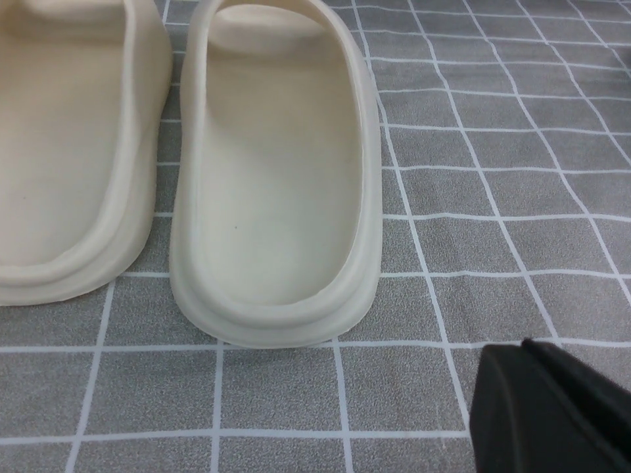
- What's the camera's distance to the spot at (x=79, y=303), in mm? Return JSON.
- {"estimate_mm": 244}
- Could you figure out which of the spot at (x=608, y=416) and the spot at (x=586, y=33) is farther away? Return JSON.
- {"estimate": "spot at (x=586, y=33)"}
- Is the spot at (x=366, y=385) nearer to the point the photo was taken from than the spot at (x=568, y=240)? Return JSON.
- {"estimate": true}
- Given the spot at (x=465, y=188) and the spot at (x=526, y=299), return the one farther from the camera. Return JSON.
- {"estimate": "spot at (x=465, y=188)"}
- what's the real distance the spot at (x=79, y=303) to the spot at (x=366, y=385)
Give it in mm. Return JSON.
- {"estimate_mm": 123}
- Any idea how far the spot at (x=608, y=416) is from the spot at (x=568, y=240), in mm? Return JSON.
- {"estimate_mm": 233}
